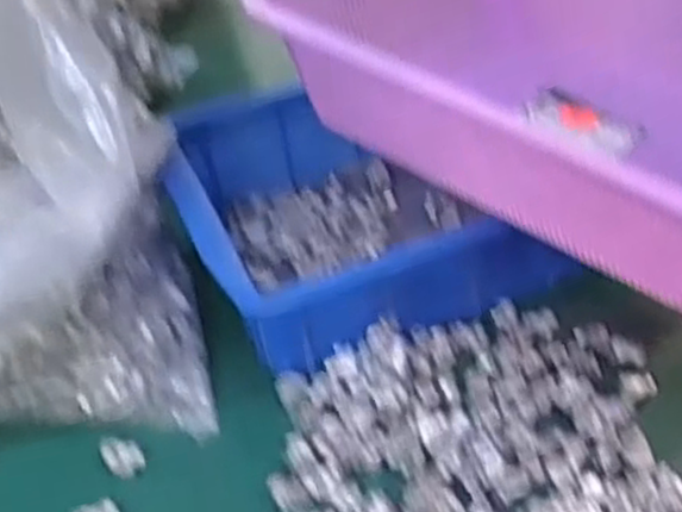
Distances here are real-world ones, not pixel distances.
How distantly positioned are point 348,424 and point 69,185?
0.535 feet

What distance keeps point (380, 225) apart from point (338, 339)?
0.106m

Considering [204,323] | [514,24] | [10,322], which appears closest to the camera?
[10,322]

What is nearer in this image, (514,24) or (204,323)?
(204,323)

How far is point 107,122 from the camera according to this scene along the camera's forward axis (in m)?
0.409

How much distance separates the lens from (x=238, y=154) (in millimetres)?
574

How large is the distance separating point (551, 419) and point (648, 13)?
0.243m

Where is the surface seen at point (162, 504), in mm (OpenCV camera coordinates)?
(-82, 116, 443)

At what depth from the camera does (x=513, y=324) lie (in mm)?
482

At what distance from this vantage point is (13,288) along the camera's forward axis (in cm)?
39.5

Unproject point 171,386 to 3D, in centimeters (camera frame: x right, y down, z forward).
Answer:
(-8.3, 6.5, 47.5)

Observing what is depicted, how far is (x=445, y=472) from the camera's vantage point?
0.422 metres

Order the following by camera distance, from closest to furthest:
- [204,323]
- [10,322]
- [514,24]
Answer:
[10,322] → [204,323] → [514,24]

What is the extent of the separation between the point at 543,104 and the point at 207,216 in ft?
0.634

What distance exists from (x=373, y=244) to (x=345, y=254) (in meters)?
0.017

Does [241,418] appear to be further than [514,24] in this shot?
No

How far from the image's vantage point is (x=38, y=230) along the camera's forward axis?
15.67 inches

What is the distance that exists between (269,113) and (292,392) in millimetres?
191

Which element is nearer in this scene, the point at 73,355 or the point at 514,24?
the point at 73,355

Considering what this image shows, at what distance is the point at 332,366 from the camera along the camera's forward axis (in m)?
0.462

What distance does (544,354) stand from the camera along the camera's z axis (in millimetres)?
461

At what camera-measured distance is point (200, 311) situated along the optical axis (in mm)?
513

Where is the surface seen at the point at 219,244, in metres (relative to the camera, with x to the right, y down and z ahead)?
(-0.058, -0.005, 0.463)
